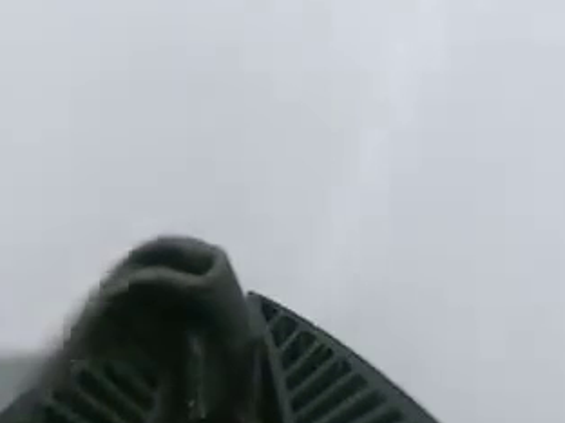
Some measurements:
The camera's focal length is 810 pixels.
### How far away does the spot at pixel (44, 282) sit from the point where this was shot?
65.3 cm.

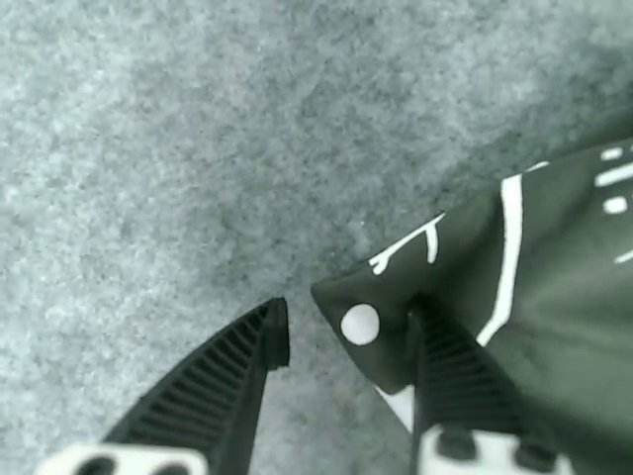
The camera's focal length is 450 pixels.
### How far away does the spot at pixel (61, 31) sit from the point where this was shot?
12.1 cm.

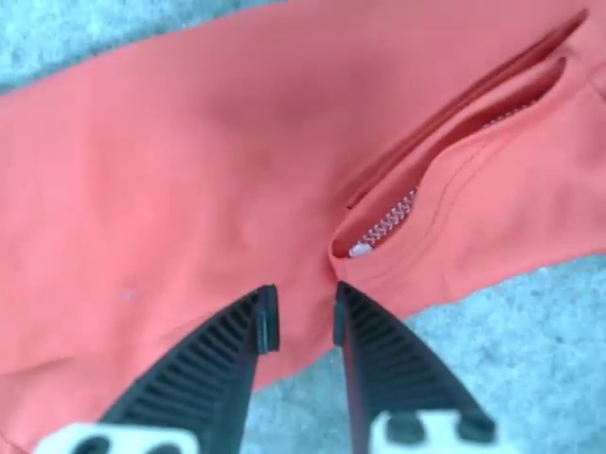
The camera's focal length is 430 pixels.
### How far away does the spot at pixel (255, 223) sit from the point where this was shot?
17.9 cm.

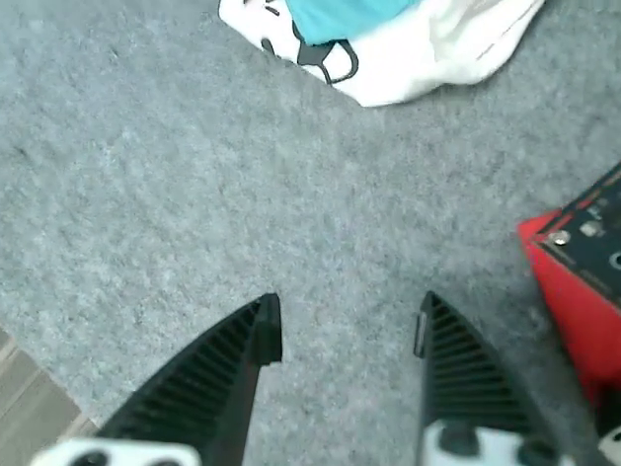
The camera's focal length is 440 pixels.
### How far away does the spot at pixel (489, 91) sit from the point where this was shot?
23.2 cm.

